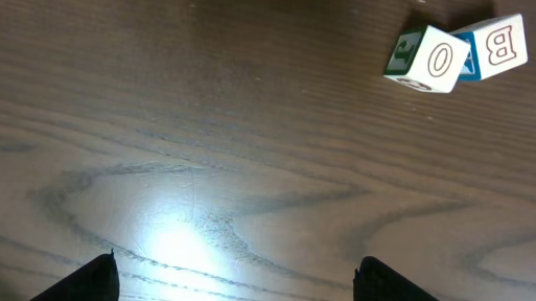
Operator: lateral delta fingertips to the block near [428, 55]
Roughly is fine. Don't use digits.
Robot: Right one hundred nine millimetres
Operator: If the gripper moves 90 millimetres in the direction it points, is it still short of the block near [428, 55], or not? (yes/no)
Robot: Yes
Operator: In the wrist camera's image, what's the vertical gap between the block near [428, 55] and the gripper's pointing direction? Roughly is fine. Don't use digits.
Robot: Up thirty-eight millimetres
